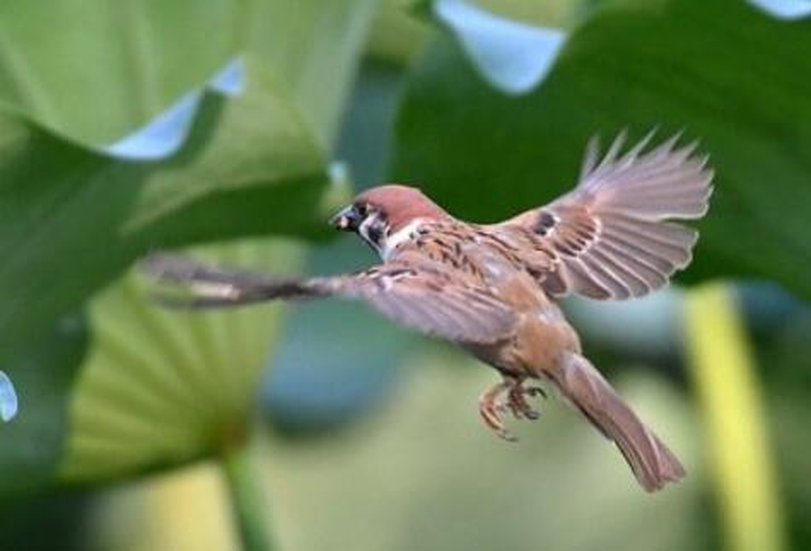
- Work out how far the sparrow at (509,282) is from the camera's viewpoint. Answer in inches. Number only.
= 43.9
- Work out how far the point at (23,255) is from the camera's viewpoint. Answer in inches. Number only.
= 46.0
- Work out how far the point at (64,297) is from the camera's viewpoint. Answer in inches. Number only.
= 47.9
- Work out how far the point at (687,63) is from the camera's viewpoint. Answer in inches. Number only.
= 47.1
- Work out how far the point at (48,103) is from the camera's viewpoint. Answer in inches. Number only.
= 48.9
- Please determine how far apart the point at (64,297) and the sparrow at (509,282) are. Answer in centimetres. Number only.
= 16.0
